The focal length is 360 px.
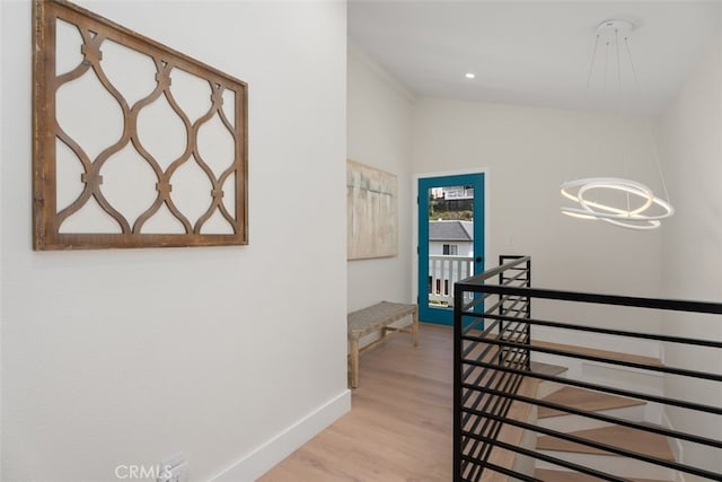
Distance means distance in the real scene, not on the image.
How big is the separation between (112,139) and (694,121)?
3.46m

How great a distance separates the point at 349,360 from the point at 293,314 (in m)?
1.14

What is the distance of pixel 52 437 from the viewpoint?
1153 mm

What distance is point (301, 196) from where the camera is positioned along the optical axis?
7.20ft

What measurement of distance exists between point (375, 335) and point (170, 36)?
132 inches

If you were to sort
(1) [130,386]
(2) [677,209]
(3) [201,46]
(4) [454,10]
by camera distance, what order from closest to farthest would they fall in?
(1) [130,386]
(3) [201,46]
(4) [454,10]
(2) [677,209]

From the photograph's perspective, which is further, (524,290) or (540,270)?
(540,270)

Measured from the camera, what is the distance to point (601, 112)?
3.88m

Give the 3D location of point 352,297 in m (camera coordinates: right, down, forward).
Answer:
(-0.09, 0.60, 3.83)

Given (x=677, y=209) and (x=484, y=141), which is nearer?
(x=677, y=209)

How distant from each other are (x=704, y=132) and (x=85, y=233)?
3356mm

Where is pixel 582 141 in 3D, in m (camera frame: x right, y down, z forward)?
(2.50, -1.12, 4.06)

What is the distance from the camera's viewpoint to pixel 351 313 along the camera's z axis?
3.72 m

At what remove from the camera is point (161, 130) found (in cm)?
144

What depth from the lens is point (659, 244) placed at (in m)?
3.73

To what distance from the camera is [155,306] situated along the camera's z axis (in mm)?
1426

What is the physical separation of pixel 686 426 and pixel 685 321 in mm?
759

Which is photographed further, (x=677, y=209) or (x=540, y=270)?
(x=540, y=270)

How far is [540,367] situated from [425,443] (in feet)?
6.59

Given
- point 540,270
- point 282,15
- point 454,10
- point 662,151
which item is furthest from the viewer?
point 540,270

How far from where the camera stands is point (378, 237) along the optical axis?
14.1ft

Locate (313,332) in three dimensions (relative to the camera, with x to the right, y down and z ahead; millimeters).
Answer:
(-304, 579, 2281)

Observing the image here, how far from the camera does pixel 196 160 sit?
61.9 inches
